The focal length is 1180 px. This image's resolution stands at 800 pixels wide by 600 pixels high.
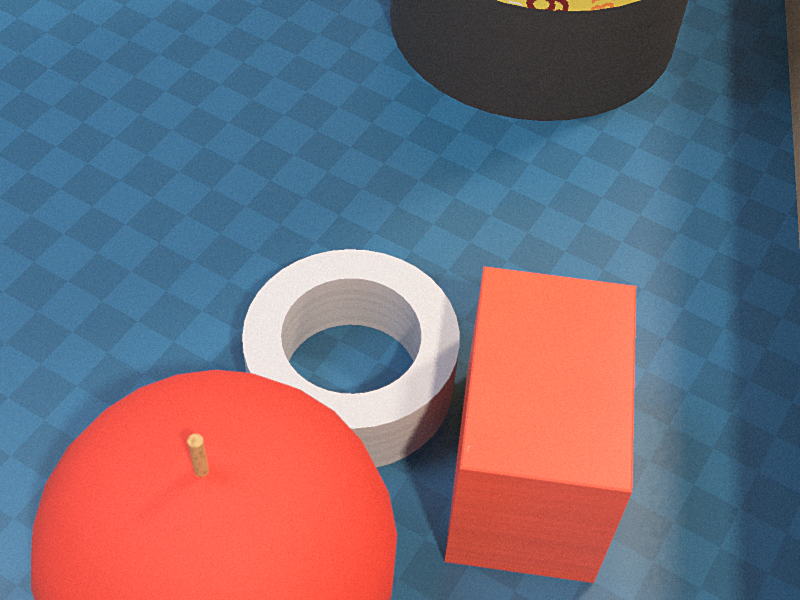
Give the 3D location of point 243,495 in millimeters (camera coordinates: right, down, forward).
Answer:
(-26, 33, 197)

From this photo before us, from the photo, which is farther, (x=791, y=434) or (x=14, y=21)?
(x=14, y=21)

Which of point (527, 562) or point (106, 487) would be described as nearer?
point (106, 487)

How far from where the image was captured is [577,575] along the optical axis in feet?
0.833

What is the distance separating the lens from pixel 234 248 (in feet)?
1.008

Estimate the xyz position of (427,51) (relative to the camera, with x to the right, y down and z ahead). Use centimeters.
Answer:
(0.8, -7.1, 33.8)

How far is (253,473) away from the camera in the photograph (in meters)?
0.200

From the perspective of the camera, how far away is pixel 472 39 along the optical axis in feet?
1.057

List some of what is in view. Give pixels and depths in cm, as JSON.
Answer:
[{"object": "block", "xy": [545, 425], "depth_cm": 22.9}]

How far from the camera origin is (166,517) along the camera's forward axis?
0.639ft

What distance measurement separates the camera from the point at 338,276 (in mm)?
279

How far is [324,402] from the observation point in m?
0.258

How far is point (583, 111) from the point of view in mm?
338

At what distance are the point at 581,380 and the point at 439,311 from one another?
0.161ft

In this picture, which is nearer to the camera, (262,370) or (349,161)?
(262,370)

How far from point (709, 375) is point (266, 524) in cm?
13.7

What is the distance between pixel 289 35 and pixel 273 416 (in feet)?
0.585

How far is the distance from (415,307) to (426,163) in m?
0.066
